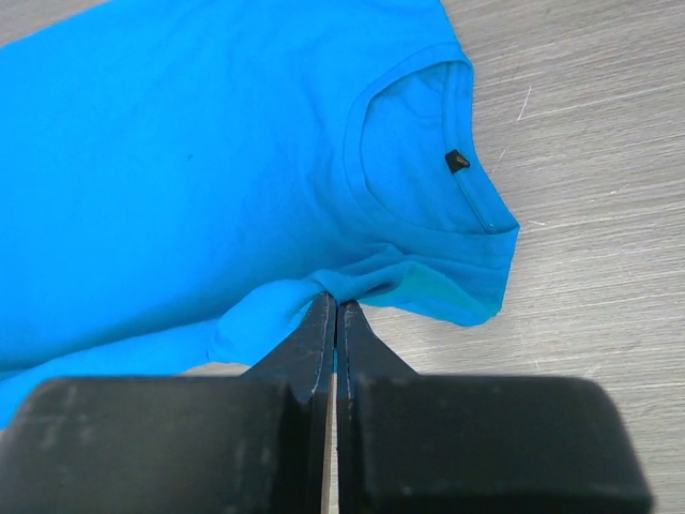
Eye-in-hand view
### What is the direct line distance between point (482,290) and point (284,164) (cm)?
19.9 cm

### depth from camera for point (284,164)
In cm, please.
37.1 cm

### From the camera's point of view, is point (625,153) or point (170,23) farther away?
point (170,23)

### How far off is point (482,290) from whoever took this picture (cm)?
32.6 cm

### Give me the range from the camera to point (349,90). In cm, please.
35.5 cm

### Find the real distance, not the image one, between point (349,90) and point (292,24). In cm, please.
8.0 cm

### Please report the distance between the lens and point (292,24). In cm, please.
36.4 cm

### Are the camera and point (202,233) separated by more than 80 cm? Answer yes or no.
no

